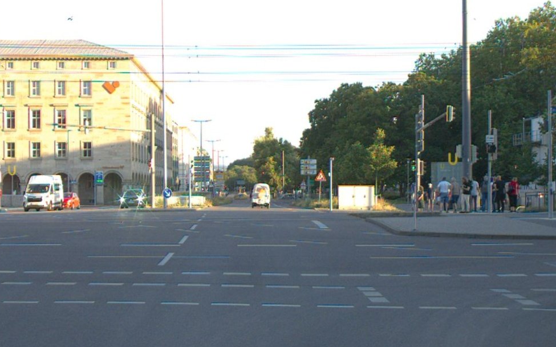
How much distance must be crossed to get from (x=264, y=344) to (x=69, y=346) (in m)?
1.93

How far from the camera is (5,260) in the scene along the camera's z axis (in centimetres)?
1840

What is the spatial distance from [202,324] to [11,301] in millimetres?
3313

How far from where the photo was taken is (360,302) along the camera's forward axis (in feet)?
41.5

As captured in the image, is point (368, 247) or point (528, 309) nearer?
point (528, 309)

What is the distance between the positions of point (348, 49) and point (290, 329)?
89.0 ft

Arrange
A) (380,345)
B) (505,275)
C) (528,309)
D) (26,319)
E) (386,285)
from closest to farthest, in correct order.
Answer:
(380,345) < (26,319) < (528,309) < (386,285) < (505,275)

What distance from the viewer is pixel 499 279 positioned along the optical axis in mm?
15723

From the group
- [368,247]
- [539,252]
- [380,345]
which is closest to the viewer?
[380,345]

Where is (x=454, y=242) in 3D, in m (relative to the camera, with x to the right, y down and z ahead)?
(4.44, 1.66, 23.23)

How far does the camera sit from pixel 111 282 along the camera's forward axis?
1478 centimetres

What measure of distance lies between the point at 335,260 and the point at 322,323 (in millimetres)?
7817

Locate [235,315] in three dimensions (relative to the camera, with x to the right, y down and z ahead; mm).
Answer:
(-521, 1674, 11310)

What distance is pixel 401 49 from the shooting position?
121ft

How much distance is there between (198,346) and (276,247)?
43.2 ft

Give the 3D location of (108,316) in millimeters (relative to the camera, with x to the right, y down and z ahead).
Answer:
(-2031, 1628, 10937)

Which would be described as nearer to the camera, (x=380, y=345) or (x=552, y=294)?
(x=380, y=345)

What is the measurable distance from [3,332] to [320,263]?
9.33 meters

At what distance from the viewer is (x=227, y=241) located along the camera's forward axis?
24.1 metres

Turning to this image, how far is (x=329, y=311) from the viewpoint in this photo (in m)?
11.7

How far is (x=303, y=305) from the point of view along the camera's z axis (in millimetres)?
12224

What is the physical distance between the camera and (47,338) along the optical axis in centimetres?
934

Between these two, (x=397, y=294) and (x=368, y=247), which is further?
(x=368, y=247)
